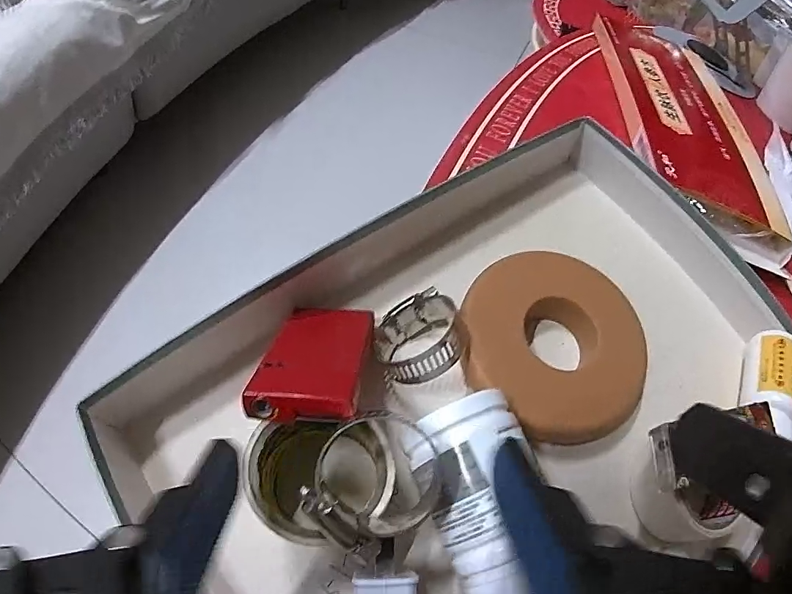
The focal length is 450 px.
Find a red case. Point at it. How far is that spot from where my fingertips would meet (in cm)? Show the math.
Where the fingertips would meet: at (364, 450), depth ≈ 13.1 cm
Red case: at (307, 364), depth ≈ 14.3 cm
Forward = object depth - fingertip depth = 14.3 - 13.1 = 1.2 cm
Right of the fingertips ≈ -1.8 cm
Down from the fingertips ≈ -2.5 cm
Straight-line distance = √(forward² + right² + down²) = √(1.2² + (-1.8)² + (-2.5)²) = 3.3 cm
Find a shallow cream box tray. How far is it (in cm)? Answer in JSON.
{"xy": [589, 155], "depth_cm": 22.3}
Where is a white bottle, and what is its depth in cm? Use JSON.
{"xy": [479, 514], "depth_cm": 11.8}
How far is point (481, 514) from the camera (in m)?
0.12
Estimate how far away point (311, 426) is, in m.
0.14
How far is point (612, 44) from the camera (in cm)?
29.0
